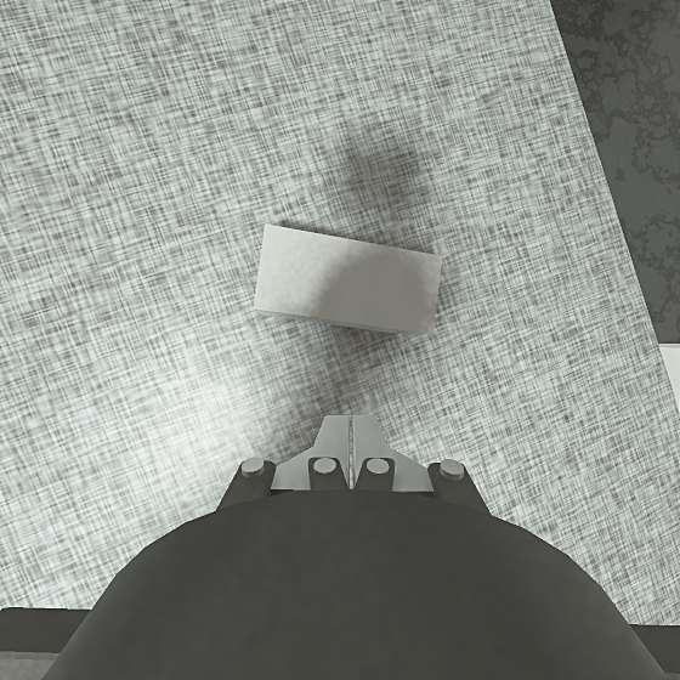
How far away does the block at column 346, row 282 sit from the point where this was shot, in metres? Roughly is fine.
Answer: Its depth is about 0.19m.
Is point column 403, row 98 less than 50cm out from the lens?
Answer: yep
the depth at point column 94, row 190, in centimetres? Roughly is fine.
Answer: Point column 94, row 190 sits about 21cm away.
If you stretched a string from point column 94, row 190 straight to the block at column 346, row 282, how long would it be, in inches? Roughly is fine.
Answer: Straight line: 7in.
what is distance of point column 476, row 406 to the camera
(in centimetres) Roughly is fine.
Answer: Maybe 24cm.
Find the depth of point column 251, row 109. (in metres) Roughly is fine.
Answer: Depth: 0.22m.
